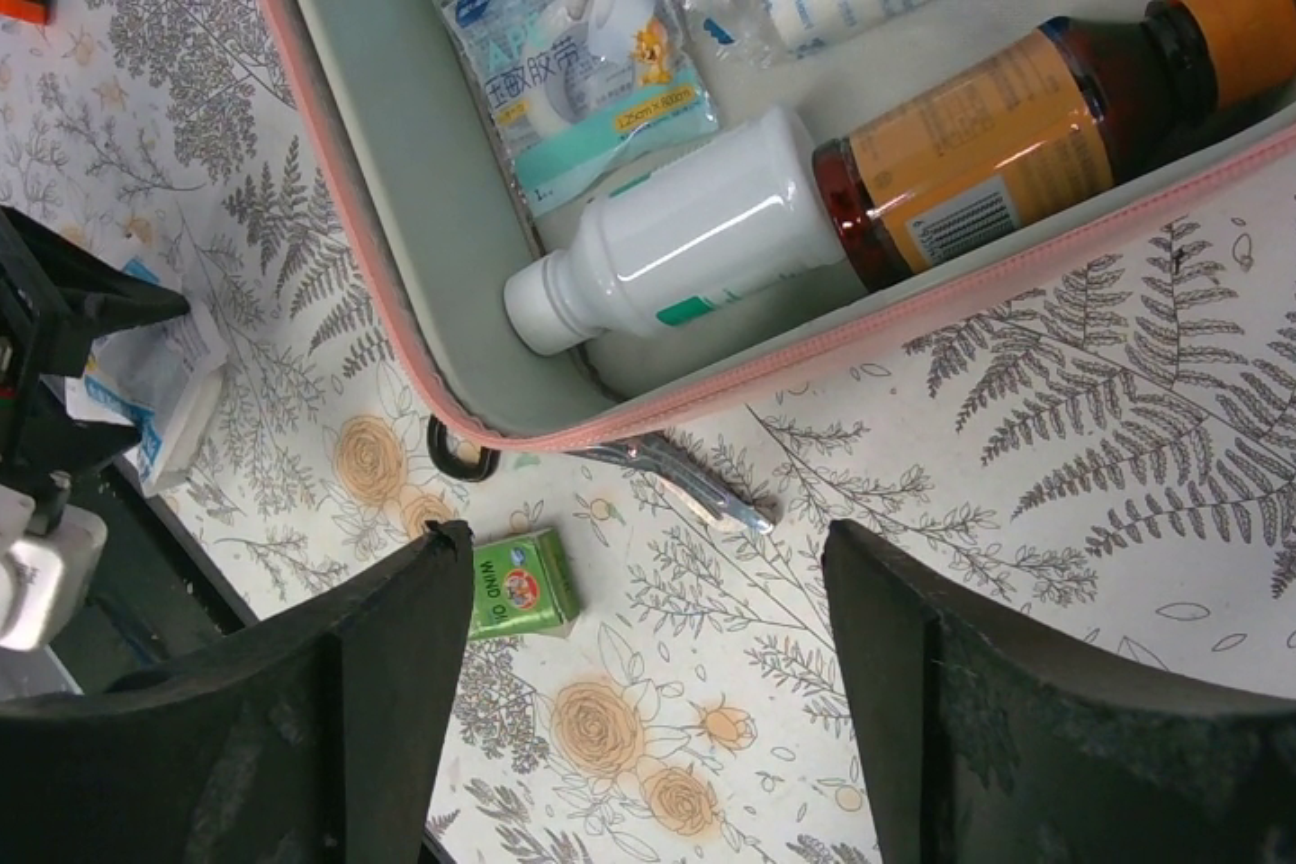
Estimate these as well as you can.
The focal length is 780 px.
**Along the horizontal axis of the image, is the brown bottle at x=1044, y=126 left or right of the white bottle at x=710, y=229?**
Right

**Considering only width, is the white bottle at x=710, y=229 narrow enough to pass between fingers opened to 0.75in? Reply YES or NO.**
NO

